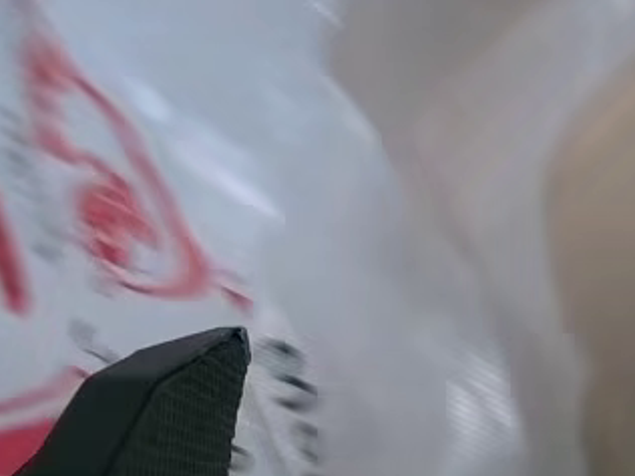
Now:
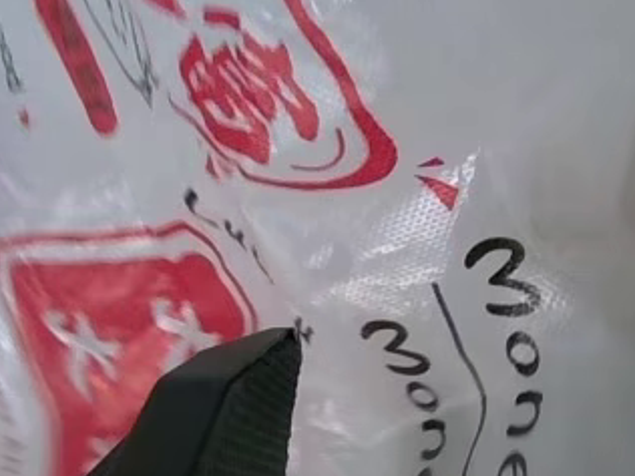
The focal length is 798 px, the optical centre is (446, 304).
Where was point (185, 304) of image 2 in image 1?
hidden
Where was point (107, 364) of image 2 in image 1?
out of view
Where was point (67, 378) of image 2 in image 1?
out of view
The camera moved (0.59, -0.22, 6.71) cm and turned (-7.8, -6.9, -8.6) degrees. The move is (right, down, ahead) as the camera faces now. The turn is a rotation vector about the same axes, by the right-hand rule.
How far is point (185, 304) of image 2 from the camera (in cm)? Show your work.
Same point in image 1: hidden, so can't triangulate
Depth by eye: about 17.0 cm
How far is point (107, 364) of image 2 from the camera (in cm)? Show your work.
Same point in image 1: out of view, so can't triangulate
Depth by eye: about 18.9 cm
